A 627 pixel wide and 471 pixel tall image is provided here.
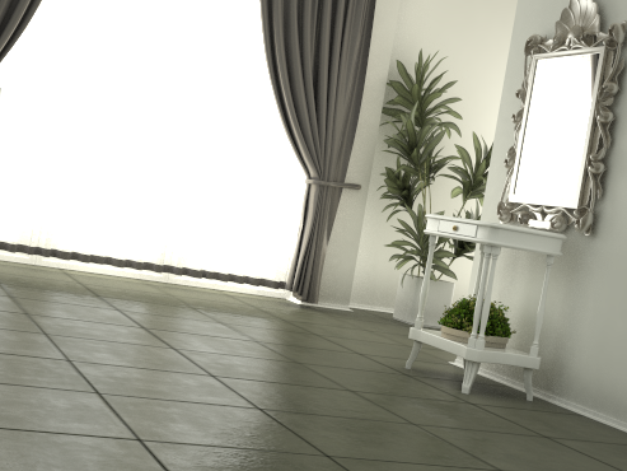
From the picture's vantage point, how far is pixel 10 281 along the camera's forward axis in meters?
6.68

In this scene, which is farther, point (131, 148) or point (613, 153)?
point (131, 148)

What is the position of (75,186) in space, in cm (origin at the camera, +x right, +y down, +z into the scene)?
(-166, -34, 777)

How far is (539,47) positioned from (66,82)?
3411 millimetres

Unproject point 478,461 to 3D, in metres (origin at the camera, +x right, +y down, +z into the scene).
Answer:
(0.54, 0.74, 3.72)

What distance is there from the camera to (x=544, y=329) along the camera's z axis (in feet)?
18.5

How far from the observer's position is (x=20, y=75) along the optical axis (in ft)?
24.9

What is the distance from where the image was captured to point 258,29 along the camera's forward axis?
26.9 ft

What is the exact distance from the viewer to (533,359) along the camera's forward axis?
211 inches

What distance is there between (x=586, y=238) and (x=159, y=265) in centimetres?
356

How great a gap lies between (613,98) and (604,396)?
4.55 feet

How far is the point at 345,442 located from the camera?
3.65 meters

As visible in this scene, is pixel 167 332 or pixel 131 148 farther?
pixel 131 148

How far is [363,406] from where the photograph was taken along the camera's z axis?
4.40 metres

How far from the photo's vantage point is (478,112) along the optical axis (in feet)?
30.7

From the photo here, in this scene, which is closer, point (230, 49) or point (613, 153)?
point (613, 153)

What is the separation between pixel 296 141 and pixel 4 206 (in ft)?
6.99

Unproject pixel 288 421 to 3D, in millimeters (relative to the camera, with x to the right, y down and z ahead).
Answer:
(-87, 634, 3826)

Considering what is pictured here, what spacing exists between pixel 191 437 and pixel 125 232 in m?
4.72

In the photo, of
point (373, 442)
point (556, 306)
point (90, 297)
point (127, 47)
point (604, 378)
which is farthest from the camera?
point (127, 47)

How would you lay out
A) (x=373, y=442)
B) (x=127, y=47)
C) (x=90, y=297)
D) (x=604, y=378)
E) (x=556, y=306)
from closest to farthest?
(x=373, y=442), (x=604, y=378), (x=556, y=306), (x=90, y=297), (x=127, y=47)

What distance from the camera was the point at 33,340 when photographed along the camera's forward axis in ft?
15.2

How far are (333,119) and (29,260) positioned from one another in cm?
244
